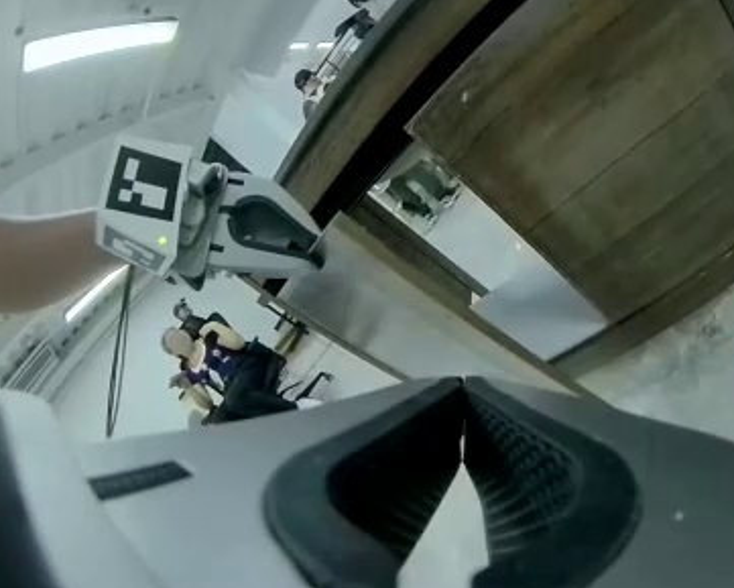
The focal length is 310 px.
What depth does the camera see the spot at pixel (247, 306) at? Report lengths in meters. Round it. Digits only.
4.42
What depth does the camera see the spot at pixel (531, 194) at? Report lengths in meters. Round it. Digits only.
0.31
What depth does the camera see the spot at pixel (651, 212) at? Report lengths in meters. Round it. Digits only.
0.27
